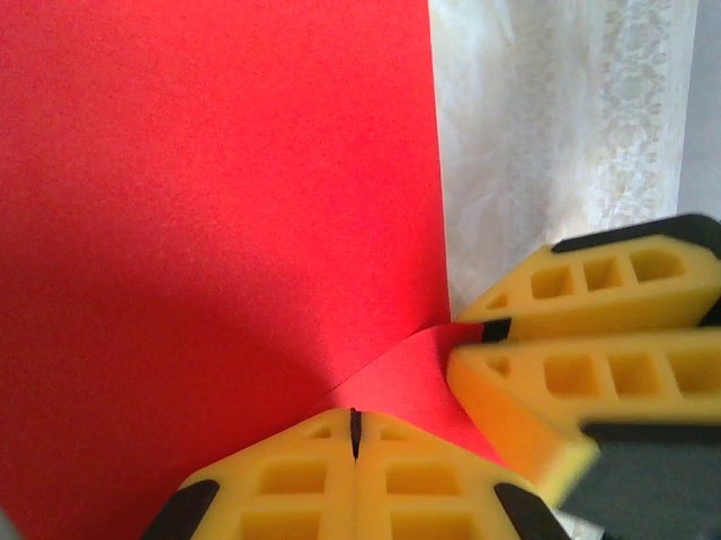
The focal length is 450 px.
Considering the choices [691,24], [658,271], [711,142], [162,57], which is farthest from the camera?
[711,142]

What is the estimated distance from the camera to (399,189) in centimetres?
10.5

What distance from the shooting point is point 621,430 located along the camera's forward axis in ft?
0.263

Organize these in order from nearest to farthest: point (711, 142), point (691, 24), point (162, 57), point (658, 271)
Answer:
point (162, 57) → point (658, 271) → point (691, 24) → point (711, 142)

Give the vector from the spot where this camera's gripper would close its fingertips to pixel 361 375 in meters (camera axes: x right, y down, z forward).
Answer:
(0.001, -0.011, 0.008)

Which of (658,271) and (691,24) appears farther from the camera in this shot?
(691,24)

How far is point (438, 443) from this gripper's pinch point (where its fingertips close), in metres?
0.023

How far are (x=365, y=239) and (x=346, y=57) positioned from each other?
0.122ft

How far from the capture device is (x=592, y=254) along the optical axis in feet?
0.378

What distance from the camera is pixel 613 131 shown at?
0.250 meters

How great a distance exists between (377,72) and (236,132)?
4.0cm

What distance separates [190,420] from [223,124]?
48 mm

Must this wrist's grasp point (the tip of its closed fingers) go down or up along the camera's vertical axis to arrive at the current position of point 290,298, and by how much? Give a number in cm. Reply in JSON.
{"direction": "up", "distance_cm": 3.0}

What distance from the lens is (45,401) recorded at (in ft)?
0.182

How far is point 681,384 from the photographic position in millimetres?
90

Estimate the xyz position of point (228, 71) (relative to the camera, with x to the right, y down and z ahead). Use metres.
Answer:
(-0.020, -0.032, 0.069)

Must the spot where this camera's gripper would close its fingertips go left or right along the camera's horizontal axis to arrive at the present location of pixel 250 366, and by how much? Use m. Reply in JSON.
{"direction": "left", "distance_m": 0.019}

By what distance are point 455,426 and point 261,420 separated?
0.069 m

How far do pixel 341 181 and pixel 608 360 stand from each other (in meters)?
0.067

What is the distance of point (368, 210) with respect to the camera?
9.8 centimetres

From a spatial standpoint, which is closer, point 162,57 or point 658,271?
point 162,57

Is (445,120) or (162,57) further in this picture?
(445,120)

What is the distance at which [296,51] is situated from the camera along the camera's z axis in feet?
0.259

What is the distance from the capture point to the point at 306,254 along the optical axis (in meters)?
0.086

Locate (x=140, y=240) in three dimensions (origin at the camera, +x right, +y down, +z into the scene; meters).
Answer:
(-0.030, -0.005, 0.062)

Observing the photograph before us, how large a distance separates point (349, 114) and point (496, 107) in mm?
69

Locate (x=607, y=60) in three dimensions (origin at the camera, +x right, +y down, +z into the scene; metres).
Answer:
(0.132, -0.110, 0.226)
